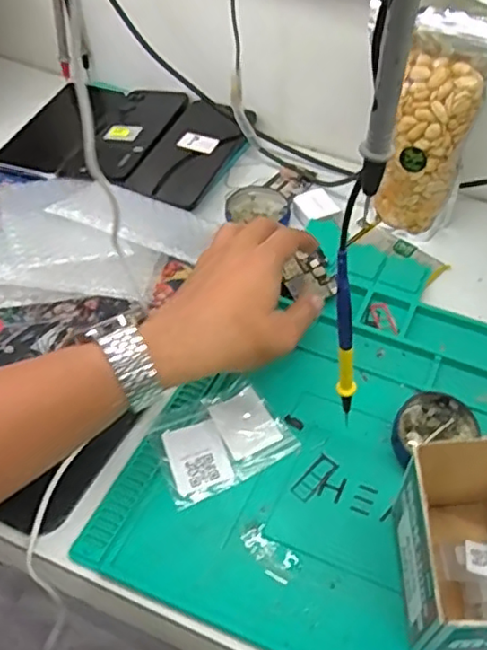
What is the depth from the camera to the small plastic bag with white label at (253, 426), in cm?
45.8
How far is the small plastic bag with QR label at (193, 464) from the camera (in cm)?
43.7
